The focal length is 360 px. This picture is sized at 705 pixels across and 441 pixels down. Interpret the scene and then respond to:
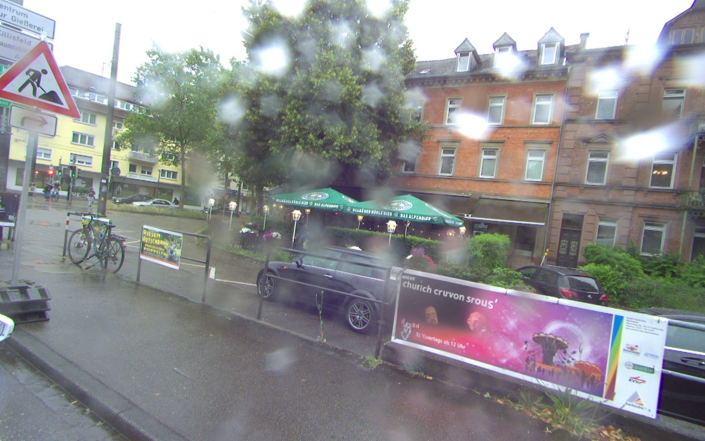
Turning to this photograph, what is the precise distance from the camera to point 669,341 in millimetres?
2950

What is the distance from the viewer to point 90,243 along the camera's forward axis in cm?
746

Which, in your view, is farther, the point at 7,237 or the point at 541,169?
the point at 541,169

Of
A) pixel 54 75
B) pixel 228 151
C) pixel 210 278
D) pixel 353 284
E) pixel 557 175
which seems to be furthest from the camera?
pixel 228 151

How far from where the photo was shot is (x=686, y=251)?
1912 centimetres

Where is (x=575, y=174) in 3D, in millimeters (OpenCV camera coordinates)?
(13180, -3187, 21571)

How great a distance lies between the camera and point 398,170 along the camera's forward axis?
1071 inches

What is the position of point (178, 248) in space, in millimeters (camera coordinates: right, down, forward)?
(-3025, 301, 6246)

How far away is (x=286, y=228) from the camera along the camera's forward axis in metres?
23.5

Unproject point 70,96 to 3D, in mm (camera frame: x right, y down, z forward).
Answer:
(-3282, -1491, 4193)

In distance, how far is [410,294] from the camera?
23.3 ft

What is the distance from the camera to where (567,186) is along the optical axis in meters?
21.7

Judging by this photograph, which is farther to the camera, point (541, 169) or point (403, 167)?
point (403, 167)

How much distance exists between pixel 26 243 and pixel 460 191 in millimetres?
22227

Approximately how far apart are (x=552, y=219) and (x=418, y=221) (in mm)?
13268

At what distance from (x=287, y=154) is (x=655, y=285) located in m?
18.6

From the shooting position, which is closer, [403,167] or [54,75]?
[54,75]

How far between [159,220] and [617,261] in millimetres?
29509

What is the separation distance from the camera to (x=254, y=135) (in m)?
19.8

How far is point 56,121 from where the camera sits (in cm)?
410

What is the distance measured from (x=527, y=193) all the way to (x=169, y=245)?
21.9m

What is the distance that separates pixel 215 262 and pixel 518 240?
1912 cm

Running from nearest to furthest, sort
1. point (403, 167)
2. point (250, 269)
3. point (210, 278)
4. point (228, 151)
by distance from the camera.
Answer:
1. point (210, 278)
2. point (250, 269)
3. point (228, 151)
4. point (403, 167)
